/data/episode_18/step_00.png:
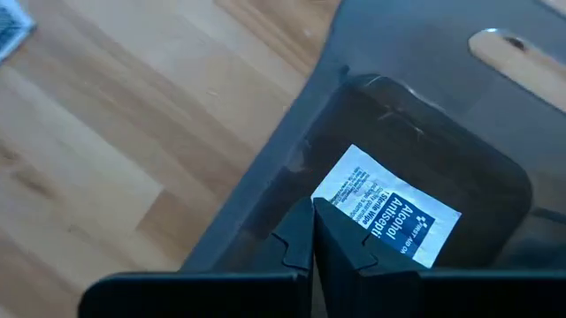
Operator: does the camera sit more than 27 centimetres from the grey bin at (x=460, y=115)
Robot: No
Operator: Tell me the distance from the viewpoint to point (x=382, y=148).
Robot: Around 15.7 centimetres
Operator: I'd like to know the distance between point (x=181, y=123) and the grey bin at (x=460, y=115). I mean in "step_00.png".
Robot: Around 15.9 centimetres
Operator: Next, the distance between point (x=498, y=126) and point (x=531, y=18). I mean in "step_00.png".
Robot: Around 6.0 centimetres
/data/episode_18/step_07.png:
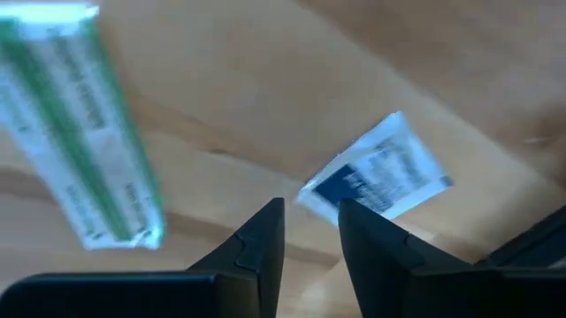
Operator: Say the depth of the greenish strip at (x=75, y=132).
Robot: Around 9.5 centimetres
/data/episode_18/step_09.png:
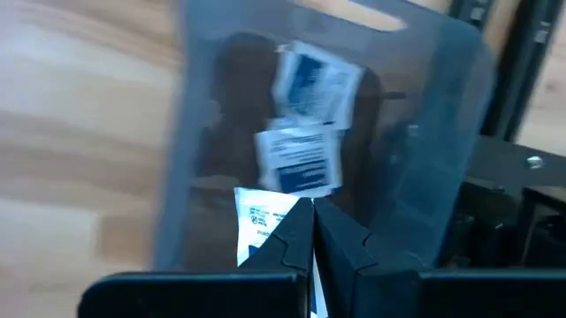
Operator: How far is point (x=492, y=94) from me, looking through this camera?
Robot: Around 22.5 centimetres
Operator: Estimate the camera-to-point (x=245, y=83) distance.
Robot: Around 19.1 centimetres
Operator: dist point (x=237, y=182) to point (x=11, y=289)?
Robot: Around 16.4 centimetres
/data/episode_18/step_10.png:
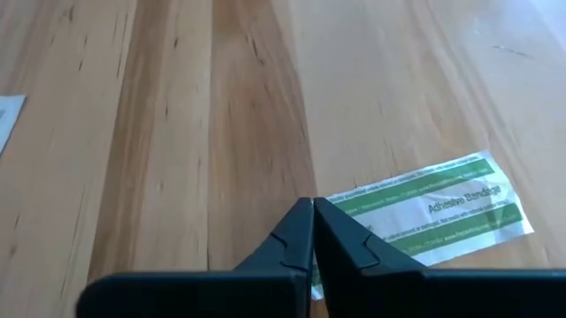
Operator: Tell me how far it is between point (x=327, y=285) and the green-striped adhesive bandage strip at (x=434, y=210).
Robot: Around 5.1 centimetres
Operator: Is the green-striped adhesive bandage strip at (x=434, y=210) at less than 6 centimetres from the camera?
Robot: No
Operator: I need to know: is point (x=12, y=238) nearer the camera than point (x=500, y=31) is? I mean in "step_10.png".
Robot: Yes
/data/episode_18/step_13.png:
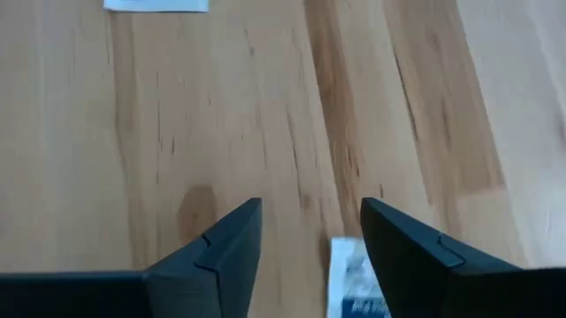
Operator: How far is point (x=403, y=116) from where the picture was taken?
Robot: Around 14.9 centimetres
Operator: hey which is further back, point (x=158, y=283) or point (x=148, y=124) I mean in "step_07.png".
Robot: Point (x=148, y=124)
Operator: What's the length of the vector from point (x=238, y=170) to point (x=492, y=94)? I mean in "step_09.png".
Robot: Around 20.7 centimetres
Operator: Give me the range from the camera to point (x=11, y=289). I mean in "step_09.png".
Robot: Around 18.8 centimetres
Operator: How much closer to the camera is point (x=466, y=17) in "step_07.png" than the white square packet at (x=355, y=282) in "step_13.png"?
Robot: 4.5 centimetres
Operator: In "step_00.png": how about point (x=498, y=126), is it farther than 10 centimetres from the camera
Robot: Yes
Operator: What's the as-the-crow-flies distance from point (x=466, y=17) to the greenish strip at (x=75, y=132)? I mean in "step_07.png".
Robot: Around 13.2 centimetres
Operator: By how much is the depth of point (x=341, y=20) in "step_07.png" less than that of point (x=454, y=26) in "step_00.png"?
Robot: 7.1 centimetres
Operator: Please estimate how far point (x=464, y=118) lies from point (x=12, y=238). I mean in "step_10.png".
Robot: Around 17.9 centimetres
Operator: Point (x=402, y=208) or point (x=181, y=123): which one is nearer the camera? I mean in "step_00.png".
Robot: Point (x=402, y=208)
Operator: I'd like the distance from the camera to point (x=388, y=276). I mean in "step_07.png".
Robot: Around 6.4 centimetres
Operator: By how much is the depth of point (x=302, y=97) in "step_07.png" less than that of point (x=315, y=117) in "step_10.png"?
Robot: 2.1 centimetres
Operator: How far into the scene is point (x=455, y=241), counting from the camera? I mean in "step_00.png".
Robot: Around 15.4 centimetres
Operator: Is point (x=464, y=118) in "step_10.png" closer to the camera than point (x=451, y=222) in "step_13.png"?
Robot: Yes
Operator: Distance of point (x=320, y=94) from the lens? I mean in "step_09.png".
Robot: Around 19.8 centimetres
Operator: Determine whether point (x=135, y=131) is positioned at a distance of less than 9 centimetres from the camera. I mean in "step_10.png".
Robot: No
